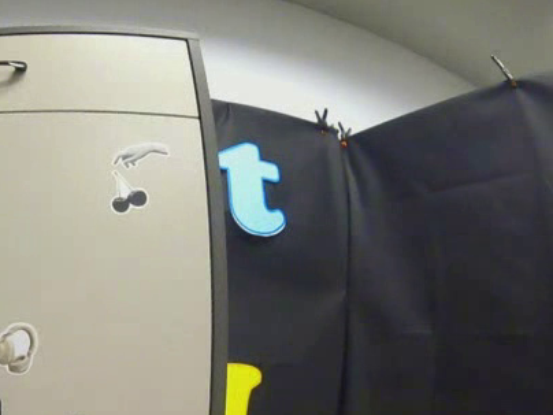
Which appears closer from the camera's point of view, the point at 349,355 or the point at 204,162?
the point at 204,162

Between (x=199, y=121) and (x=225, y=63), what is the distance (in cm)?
100.4

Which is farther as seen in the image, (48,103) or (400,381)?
(400,381)

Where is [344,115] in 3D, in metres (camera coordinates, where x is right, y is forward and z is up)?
(0.268, 1.560, 0.375)

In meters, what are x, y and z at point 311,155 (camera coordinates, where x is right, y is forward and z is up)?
(0.116, 1.359, 0.181)

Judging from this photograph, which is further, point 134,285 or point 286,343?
point 286,343

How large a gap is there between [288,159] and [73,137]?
3.071 feet

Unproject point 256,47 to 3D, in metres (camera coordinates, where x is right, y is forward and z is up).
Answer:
(-0.008, 1.517, 0.654)

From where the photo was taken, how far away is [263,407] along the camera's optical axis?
3.519 feet

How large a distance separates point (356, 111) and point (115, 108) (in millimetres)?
1266

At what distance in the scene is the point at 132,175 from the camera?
441mm

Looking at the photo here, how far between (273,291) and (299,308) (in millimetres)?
95

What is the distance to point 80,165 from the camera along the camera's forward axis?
0.424m

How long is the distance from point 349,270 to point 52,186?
0.883m

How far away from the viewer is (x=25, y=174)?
0.395m

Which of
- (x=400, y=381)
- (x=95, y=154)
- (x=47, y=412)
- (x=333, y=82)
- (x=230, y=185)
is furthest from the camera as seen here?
(x=333, y=82)

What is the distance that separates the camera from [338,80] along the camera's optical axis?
163.9 cm

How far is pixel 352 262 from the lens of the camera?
3.773ft

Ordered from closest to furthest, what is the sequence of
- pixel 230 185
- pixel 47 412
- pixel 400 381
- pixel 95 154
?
1. pixel 47 412
2. pixel 95 154
3. pixel 400 381
4. pixel 230 185

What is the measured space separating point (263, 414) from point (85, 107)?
98.6 centimetres

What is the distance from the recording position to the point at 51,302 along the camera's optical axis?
35.6 centimetres

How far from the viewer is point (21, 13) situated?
1.154 metres

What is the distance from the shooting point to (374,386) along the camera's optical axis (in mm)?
956
